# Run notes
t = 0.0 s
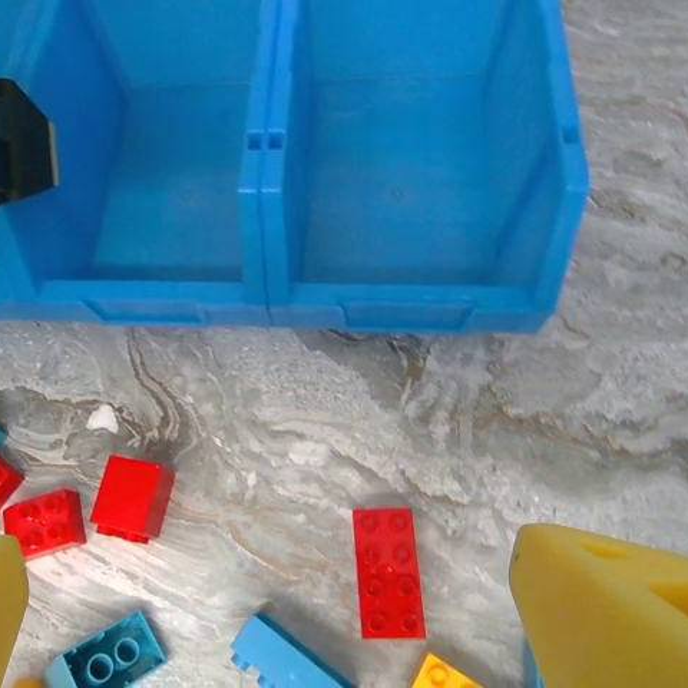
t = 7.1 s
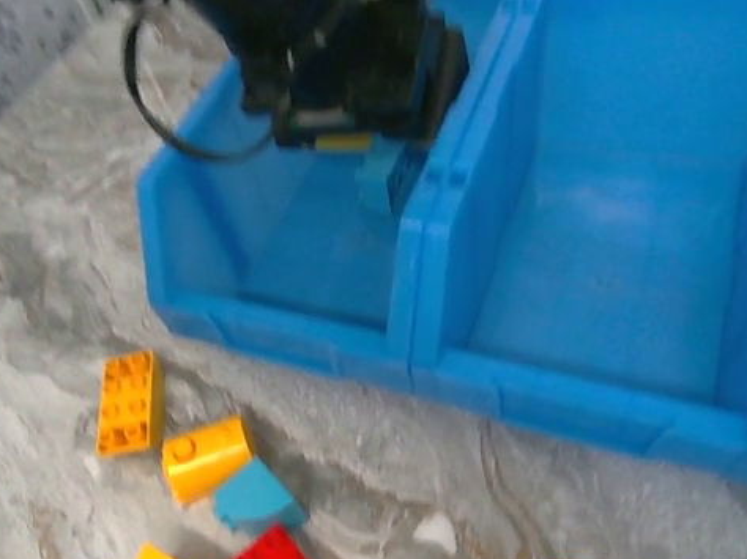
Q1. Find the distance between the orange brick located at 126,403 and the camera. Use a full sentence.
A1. The image puts the orange brick located at 126,403 at a depth of 35.2cm.

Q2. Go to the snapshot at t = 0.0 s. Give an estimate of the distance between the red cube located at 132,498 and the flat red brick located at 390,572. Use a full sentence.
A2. The red cube located at 132,498 and the flat red brick located at 390,572 are 14.2cm apart.

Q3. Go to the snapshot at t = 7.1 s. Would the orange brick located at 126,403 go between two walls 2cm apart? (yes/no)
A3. no

